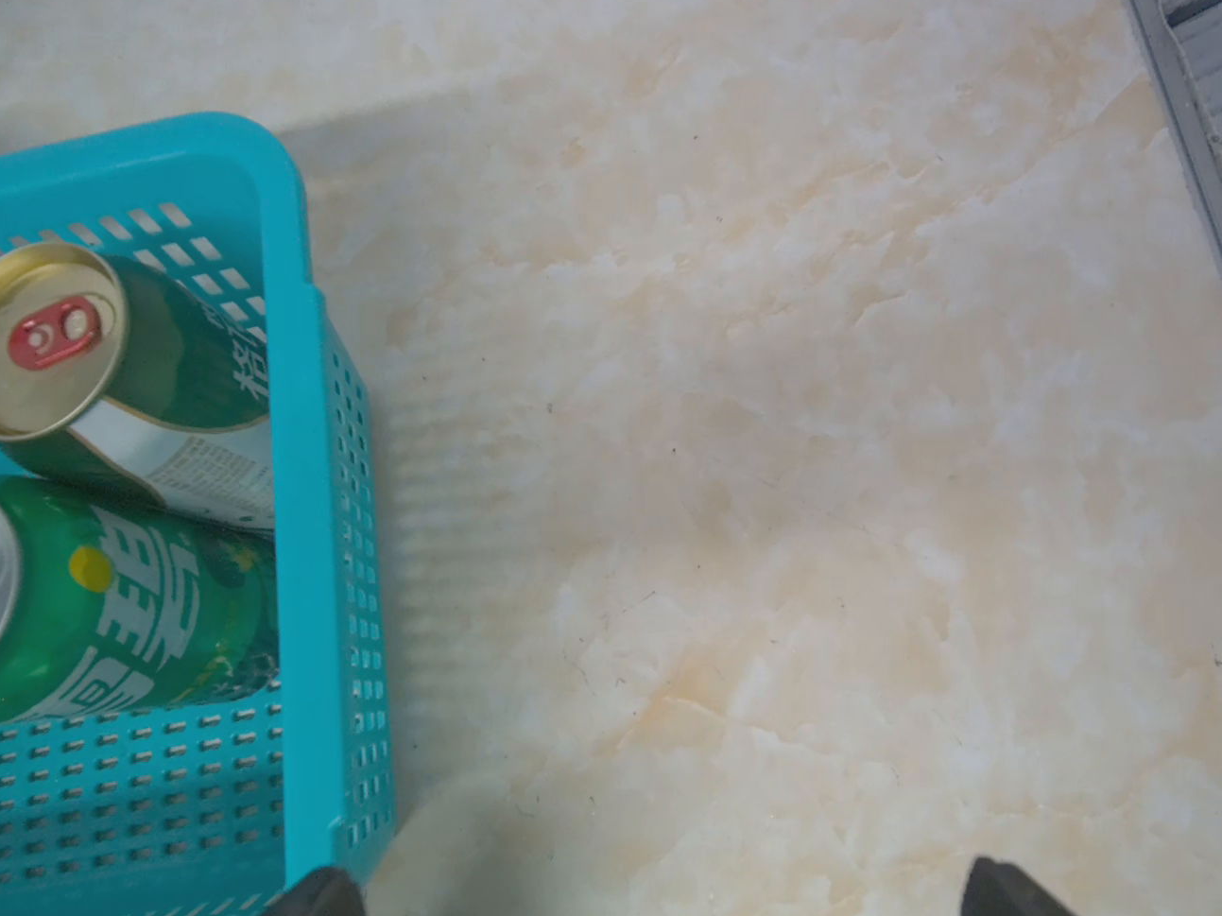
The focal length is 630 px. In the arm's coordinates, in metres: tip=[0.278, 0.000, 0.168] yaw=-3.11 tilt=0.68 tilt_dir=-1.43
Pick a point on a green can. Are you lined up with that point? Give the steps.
Green can: at (12, 598)
Going straight down, the gripper lands at: (703, 741)
Gap right in the picture ≈ -0.166 m
Gap up in the picture ≈ 0.041 m
Picture right, in the arm's axes = (cos(yaw), sin(yaw)) = (cos(-3.11), sin(-3.11)) = (-1.000, -0.032)
Picture up, in the arm's axes = (-sin(yaw), cos(yaw)) = (0.032, -1.000)
Move = gap right × picture right + gap up × picture up = -0.166 × (-1.000, -0.032) + 0.041 × (0.032, -1.000) = (0.167, -0.036) m
New position = tip + move = (0.278, 0.000) + (0.167, -0.036) = (0.445, -0.036) m
Distance to move = √(0.167² + (-0.036)²) = 0.171 m
Lined up (within 0.02 m)? 0.171 ≥ 0.02, so no
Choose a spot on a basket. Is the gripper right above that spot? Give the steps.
Basket: at (12, 873)
Going straight down, the gripper lands at: (703, 741)
Gap right in the picture ≈ -0.282 m
Gap up in the picture ≈ -0.053 m
Picture right, in the arm's axes = (cos(yaw), sin(yaw)) = (cos(-3.11), sin(-3.11)) = (-1.000, -0.032)
Picture up, in the arm's axes = (-sin(yaw), cos(yaw)) = (0.032, -1.000)
Move = gap right × picture right + gap up × picture up = -0.282 × (-1.000, -0.032) + (-0.053) × (0.032, -1.000) = (0.280, 0.062) m
New position = tip + move = (0.278, 0.000) + (0.280, 0.062) = (0.558, 0.062) m
Distance to move = √(0.280² + 0.062²) = 0.287 m
Lined up (within 0.02 m)? 0.287 ≥ 0.02, so no
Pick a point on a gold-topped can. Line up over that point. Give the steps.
Gold-topped can: at (101, 373)
Going straight down, the gripper lands at: (703, 741)
Gap right in the picture ≈ -0.155 m
Gap up in the picture ≈ 0.097 m
Picture right, in the arm's axes = (cos(yaw), sin(yaw)) = (cos(-3.11), sin(-3.11)) = (-1.000, -0.032)
Picture up, in the arm's axes = (-sin(yaw), cos(yaw)) = (0.032, -1.000)
Move = gap right × picture right + gap up × picture up = -0.155 × (-1.000, -0.032) + 0.097 × (0.032, -1.000) = (0.158, -0.092) m
New position = tip + move = (0.278, 0.000) + (0.158, -0.092) = (0.436, -0.092) m
Distance to move = √(0.158² + (-0.092)²) = 0.183 m
Lined up already (within 0.02 m)? 0.183 ≥ 0.02, so no
